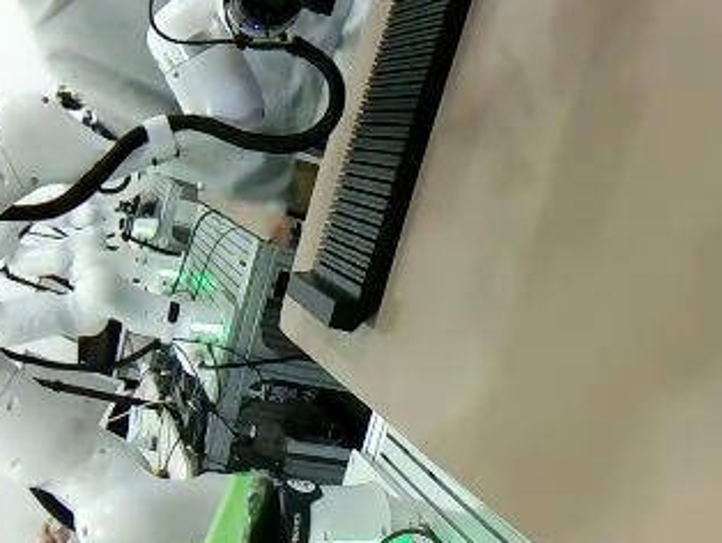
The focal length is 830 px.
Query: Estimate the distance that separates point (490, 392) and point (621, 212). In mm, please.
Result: 180 mm.
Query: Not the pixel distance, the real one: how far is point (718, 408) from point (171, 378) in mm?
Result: 2215 mm.
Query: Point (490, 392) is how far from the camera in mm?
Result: 627 mm.
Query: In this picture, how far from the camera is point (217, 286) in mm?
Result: 2306 mm.
